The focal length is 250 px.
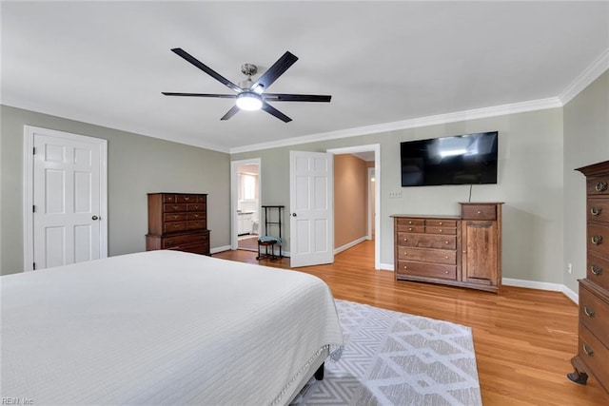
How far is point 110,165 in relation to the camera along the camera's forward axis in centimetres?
389

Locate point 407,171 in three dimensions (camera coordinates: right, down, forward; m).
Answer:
(1.60, -0.49, 3.93)

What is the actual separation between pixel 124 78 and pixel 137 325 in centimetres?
262

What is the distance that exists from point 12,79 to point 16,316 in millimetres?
2880

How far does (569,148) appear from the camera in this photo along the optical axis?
294 cm

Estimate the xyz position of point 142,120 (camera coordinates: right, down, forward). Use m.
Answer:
(-2.47, -1.26, 3.85)

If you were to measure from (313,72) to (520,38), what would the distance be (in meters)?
1.65

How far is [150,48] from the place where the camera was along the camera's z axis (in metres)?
2.03

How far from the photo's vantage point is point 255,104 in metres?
2.21

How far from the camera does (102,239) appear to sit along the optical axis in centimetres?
377

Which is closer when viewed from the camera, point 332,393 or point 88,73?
point 332,393

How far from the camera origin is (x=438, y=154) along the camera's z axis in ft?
12.0

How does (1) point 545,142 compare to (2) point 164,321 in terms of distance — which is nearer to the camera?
(2) point 164,321

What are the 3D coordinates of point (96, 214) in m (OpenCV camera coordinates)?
(-3.06, 0.17, 3.72)

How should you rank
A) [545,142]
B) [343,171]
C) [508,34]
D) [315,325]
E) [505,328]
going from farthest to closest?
[343,171] > [545,142] > [505,328] > [508,34] > [315,325]

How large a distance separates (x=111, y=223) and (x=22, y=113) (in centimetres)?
170

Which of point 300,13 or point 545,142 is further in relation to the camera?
point 545,142

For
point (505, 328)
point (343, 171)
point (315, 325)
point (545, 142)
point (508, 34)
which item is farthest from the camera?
point (343, 171)

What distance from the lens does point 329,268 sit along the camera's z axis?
433cm

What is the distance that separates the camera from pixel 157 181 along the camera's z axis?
4.50 m

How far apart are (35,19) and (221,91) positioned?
145 cm

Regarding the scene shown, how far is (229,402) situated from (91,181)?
412cm

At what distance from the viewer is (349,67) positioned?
2357mm
